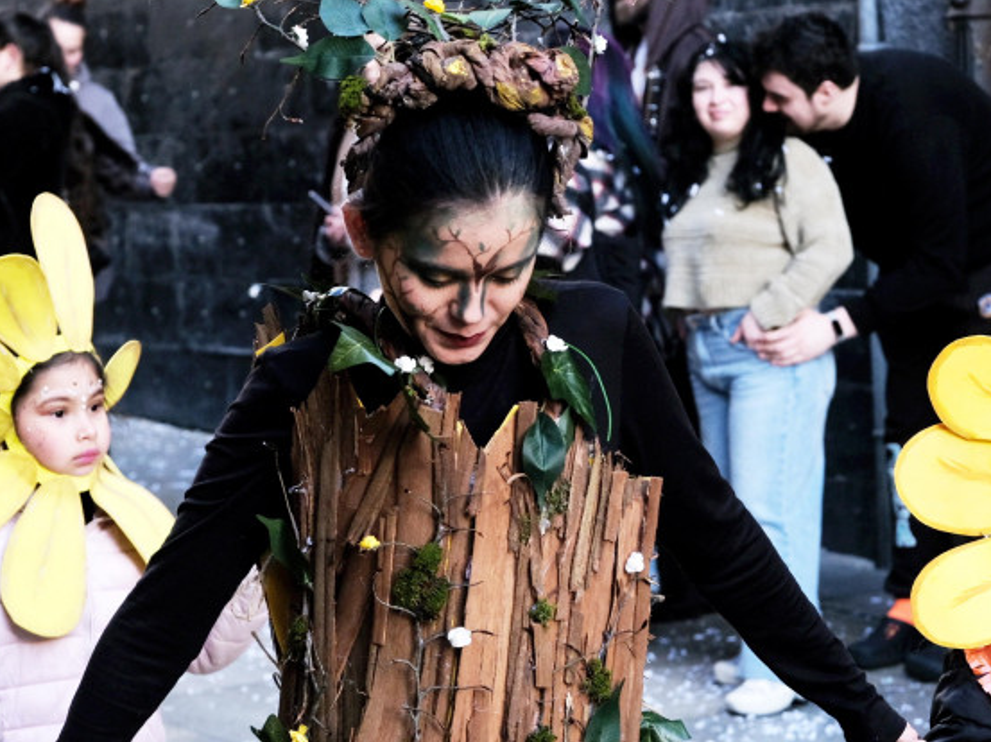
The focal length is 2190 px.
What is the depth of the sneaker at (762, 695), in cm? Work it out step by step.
Edge pixels: (724, 699), (801, 699)
Actual span parallel to the image plane: about 21.1 cm
Span in the image = 801 - 724 = 77 px
Distance = focal length * actual span / span in the image = 2190 * 21.1 / 77 = 600.1 cm
